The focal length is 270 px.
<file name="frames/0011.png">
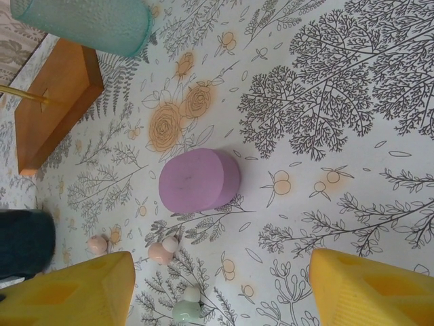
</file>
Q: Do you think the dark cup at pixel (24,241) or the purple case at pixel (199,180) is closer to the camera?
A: the purple case
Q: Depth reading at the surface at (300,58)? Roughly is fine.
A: 17 cm
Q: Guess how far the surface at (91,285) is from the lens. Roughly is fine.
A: 7 cm
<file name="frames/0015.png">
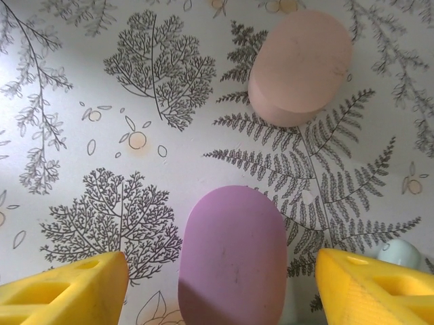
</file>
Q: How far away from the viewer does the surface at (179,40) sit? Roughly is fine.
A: 15 cm
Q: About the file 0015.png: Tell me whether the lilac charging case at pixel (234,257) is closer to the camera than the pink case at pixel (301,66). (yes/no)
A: yes
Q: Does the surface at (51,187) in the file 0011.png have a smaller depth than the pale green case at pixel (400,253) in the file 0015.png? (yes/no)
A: no
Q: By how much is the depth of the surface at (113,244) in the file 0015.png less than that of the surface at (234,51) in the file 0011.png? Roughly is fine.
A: 8 cm
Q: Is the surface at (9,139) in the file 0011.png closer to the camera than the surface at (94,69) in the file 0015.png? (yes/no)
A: no
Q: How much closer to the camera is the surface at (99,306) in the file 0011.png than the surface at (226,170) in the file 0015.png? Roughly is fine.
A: 6 cm
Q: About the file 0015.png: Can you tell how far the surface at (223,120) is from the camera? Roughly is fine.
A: 14 cm
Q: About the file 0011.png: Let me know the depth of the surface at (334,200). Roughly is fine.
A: 14 cm
